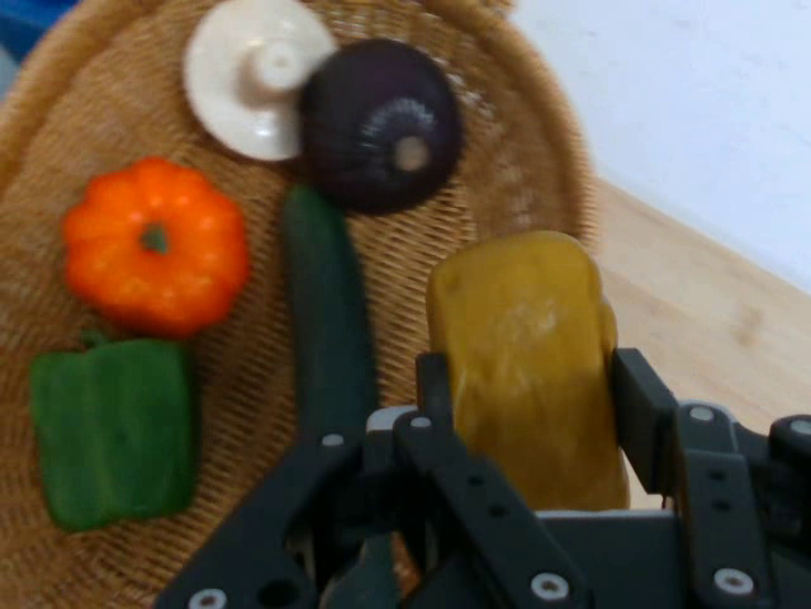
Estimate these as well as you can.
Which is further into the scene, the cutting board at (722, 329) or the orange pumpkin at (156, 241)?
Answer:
The cutting board sits farther back.
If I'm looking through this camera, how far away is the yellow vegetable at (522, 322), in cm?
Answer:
The depth is 19.3 cm.
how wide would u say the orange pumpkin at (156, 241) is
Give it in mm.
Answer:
80 mm
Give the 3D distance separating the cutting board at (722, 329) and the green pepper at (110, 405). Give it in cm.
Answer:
Roughly 30.6 cm.
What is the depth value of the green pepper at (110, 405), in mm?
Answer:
314 mm, roughly.
